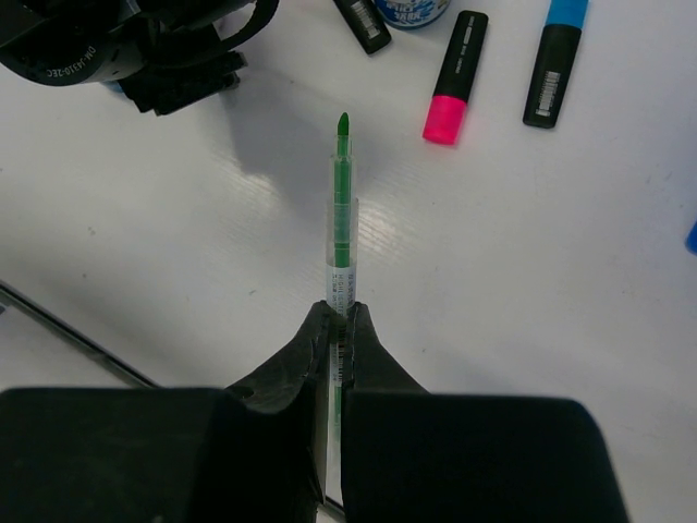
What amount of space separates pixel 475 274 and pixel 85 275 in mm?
337

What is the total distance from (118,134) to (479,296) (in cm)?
34.4

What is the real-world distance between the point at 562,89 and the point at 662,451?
0.266m

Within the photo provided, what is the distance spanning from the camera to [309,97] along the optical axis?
35.5 centimetres

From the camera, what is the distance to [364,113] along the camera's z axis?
0.346 meters

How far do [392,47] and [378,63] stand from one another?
0.68 inches

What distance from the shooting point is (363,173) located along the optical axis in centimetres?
34.3

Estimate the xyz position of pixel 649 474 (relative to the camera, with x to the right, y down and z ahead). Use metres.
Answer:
(0.203, 0.151, 0.295)

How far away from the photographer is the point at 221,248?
14.11 inches

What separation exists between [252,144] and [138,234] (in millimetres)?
128

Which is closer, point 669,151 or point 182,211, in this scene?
point 669,151

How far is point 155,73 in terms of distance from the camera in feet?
0.858

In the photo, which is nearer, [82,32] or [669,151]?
[82,32]

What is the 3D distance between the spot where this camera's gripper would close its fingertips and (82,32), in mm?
153

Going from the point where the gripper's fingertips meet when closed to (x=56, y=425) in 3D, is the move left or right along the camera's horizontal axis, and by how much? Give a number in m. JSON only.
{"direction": "left", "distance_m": 0.017}

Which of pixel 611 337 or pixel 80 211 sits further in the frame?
pixel 80 211

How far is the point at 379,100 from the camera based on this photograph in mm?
345

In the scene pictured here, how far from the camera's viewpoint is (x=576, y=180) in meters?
0.316

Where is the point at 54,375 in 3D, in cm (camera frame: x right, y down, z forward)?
(-26.6, 10.3, 37.0)

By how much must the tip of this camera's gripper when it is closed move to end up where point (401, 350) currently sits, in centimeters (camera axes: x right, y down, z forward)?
(3.9, 5.1, 17.9)

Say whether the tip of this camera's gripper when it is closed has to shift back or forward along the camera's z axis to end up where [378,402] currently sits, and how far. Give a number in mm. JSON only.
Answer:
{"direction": "back", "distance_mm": 116}

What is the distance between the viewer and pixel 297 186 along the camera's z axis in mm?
351

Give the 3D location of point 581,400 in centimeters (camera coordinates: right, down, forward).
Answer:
(16.1, 10.2, 30.5)

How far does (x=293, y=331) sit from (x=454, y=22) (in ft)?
0.918

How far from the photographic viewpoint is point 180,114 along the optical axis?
37.3 cm

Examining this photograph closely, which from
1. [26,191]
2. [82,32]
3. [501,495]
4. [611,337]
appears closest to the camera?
[501,495]

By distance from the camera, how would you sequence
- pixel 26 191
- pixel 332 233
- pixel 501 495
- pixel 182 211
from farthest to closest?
pixel 26 191 > pixel 182 211 > pixel 332 233 > pixel 501 495
